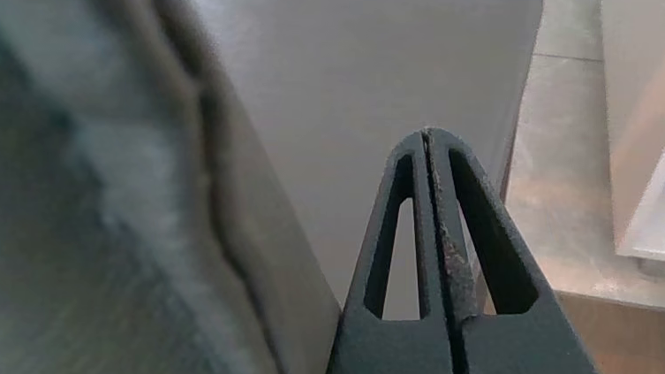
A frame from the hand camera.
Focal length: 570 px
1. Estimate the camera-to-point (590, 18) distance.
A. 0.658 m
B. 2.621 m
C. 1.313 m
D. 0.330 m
C.
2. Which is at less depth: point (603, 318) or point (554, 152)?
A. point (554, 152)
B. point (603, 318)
B.
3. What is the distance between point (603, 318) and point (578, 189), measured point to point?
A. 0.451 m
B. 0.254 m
B.
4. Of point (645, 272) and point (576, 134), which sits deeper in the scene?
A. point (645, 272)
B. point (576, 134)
B.
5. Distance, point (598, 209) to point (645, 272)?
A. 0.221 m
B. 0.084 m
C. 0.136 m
C.
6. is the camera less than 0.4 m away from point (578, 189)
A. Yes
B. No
B.
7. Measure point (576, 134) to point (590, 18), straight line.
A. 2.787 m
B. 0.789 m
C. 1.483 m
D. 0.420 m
D.
